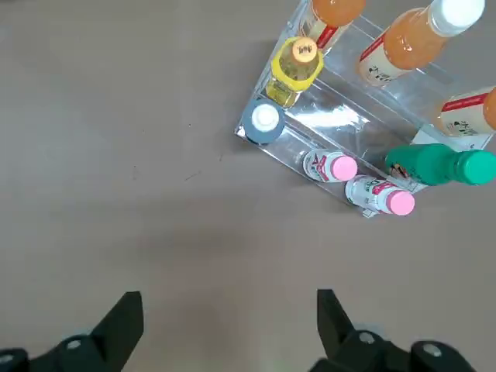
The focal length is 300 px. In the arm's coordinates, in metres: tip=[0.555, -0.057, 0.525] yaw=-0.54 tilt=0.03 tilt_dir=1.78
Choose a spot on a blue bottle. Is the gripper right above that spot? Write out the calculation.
Blue bottle: pixel (263, 124)
Spot straight below the gripper: (250, 189)
Gap right in the picture ≈ 0.024 m
Gap up in the picture ≈ 0.118 m
Picture right, in the arm's axes = (cos(yaw), sin(yaw)) = (cos(-0.54), sin(-0.54)) = (0.858, -0.514)
Picture up, in the arm's axes = (-sin(yaw), cos(yaw)) = (0.514, 0.858)
Move = gap right * picture right + gap up * picture up = 0.024 * (0.858, -0.514) + 0.118 * (0.514, 0.858) = (0.081, 0.089) m
New position = tip + move = (0.555, -0.057) + (0.081, 0.089) = (0.636, 0.032) m
Length of the move = sqrt(0.081^2 + 0.089^2) = 0.120 m
Lined up (within 0.02 m)? 0.120 >= 0.02, so no
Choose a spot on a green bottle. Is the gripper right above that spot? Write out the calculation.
Green bottle: pixel (439, 165)
Spot straight below the gripper: (250, 189)
Gap right in the picture ≈ 0.275 m
Gap up in the picture ≈ 0.057 m
Picture right, in the arm's axes = (cos(yaw), sin(yaw)) = (cos(-0.54), sin(-0.54)) = (0.858, -0.514)
Picture up, in the arm's axes = (-sin(yaw), cos(yaw)) = (0.514, 0.858)
Move = gap right * picture right + gap up * picture up = 0.275 * (0.858, -0.514) + 0.057 * (0.514, 0.858) = (0.265, -0.092) m
New position = tip + move = (0.555, -0.057) + (0.265, -0.092) = (0.820, -0.149) m
Length of the move = sqrt(0.265^2 + (-0.092)^2) = 0.281 m
Lined up (within 0.02 m)? 0.281 >= 0.02, so no
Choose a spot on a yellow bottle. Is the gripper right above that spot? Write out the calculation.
Yellow bottle: pixel (294, 70)
Spot straight below the gripper: (250, 189)
Gap right in the picture ≈ 0.061 m
Gap up in the picture ≈ 0.176 m
Picture right, in the arm's axes = (cos(yaw), sin(yaw)) = (cos(-0.54), sin(-0.54)) = (0.858, -0.514)
Picture up, in the arm's axes = (-sin(yaw), cos(yaw)) = (0.514, 0.858)
Move = gap right * picture right + gap up * picture up = 0.061 * (0.858, -0.514) + 0.176 * (0.514, 0.858) = (0.143, 0.120) m
New position = tip + move = (0.555, -0.057) + (0.143, 0.120) = (0.698, 0.063) m
Length of the move = sqrt(0.143^2 + 0.120^2) = 0.187 m
Lined up (within 0.02 m)? 0.187 >= 0.02, so no
